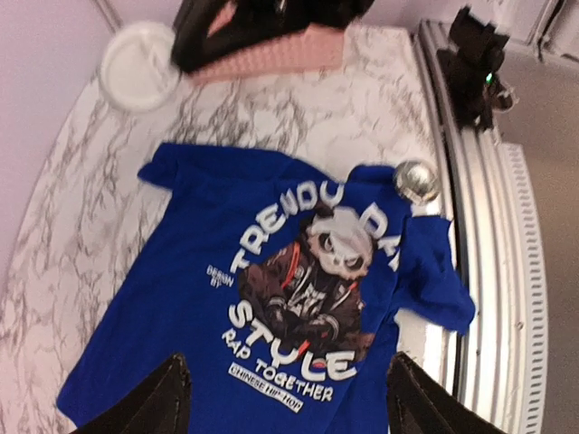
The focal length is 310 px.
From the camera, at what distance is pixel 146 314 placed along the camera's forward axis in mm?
347

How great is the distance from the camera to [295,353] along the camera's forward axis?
310 mm

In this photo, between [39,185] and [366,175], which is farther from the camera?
[39,185]

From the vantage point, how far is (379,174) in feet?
0.930

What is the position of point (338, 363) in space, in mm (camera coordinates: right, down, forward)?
(54, 156, 291)

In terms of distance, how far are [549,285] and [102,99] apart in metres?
0.846

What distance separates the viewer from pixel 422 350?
0.297 m

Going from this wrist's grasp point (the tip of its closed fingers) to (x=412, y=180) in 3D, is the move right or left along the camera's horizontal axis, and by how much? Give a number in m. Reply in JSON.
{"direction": "right", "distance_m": 0.106}

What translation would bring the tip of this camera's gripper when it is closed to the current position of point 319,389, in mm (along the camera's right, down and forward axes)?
(34, 131, 191)

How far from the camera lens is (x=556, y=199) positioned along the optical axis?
13.90 inches

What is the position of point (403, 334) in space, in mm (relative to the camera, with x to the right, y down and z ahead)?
(128, 136, 307)

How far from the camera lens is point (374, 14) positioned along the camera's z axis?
0.543m

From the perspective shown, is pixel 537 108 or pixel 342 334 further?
pixel 537 108

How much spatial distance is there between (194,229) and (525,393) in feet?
1.582

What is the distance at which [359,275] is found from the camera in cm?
30.1

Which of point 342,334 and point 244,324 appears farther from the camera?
point 244,324

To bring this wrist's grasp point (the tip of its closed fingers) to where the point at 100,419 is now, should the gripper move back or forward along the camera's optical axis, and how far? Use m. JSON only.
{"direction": "back", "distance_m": 0.041}

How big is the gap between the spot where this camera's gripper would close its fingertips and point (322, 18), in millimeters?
165

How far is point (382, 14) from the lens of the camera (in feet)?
1.777

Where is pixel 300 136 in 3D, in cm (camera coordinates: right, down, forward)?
(1.9, -10.7, 42.8)

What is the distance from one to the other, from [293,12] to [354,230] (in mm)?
210

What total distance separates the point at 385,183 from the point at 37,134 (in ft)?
2.082

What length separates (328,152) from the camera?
411 mm

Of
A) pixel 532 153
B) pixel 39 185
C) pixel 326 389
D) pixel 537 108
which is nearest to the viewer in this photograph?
pixel 326 389

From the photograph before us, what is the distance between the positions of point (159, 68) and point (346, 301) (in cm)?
26.7

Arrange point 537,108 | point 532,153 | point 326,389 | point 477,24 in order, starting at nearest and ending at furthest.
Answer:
point 326,389 < point 477,24 < point 532,153 < point 537,108

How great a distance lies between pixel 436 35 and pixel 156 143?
57.8 centimetres
